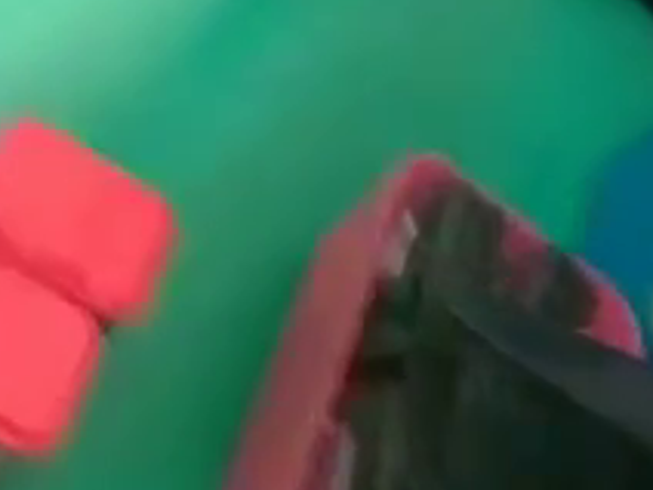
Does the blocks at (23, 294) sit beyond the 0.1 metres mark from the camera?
yep
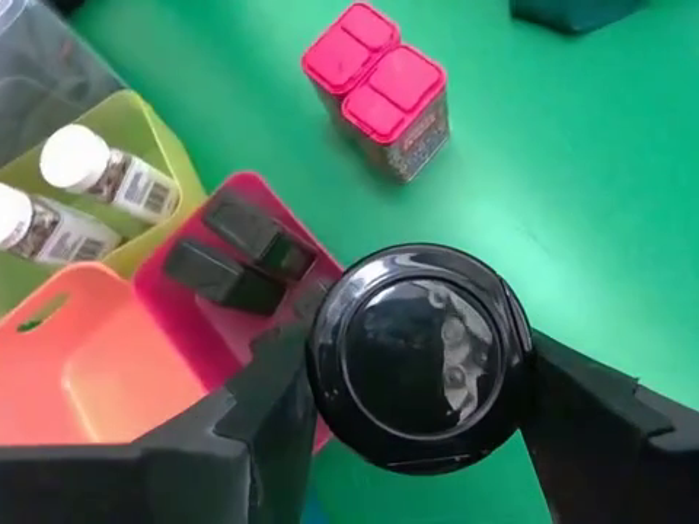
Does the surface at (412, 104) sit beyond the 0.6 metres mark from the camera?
nope
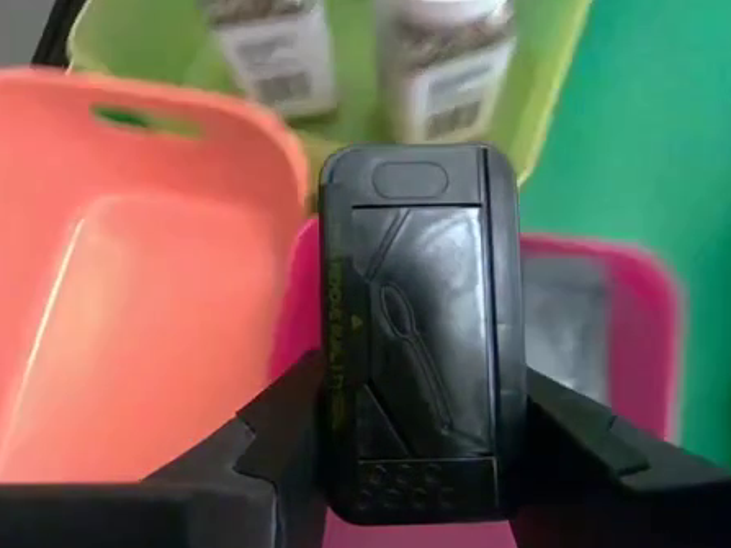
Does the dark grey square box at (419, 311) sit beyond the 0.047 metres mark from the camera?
yep
